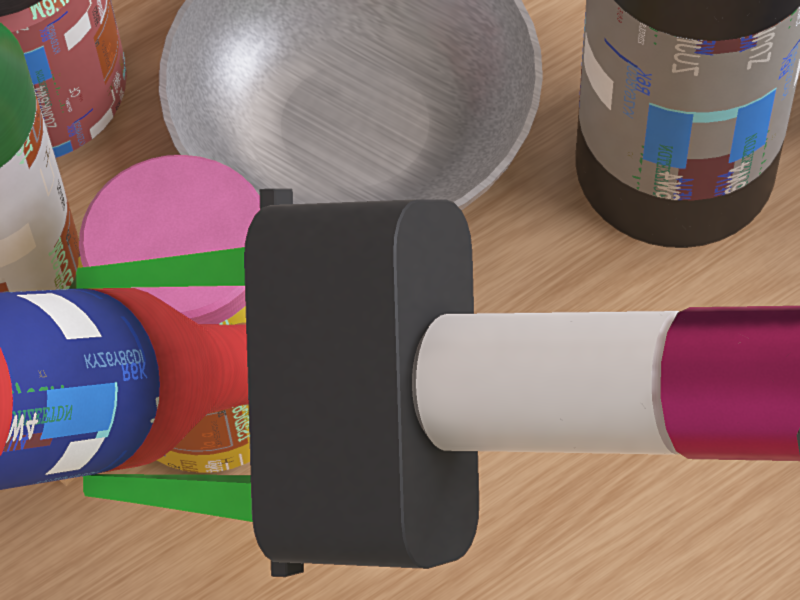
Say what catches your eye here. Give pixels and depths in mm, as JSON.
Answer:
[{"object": "bowl", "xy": [354, 94], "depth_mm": 1046}]

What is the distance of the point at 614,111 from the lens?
37.01 inches

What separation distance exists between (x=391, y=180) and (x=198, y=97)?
0.301ft

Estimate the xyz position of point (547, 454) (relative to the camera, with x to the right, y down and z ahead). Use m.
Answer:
(0.060, 0.063, 0.964)

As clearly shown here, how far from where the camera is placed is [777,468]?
0.958 m

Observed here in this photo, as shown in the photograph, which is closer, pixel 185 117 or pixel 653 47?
pixel 653 47

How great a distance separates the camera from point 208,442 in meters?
0.933

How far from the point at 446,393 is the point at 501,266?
33.6 cm

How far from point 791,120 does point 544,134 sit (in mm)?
109

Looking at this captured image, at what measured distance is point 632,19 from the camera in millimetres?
880

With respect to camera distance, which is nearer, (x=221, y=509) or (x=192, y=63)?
(x=221, y=509)

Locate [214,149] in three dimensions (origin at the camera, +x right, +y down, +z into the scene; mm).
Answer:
(-80, -65, 1017)

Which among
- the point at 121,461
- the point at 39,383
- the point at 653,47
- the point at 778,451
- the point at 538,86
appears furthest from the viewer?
the point at 538,86

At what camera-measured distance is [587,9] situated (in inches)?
36.34

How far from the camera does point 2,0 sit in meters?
0.933

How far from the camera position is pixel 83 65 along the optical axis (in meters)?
0.992

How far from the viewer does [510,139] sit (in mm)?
1002

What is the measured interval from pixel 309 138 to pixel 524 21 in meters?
0.108
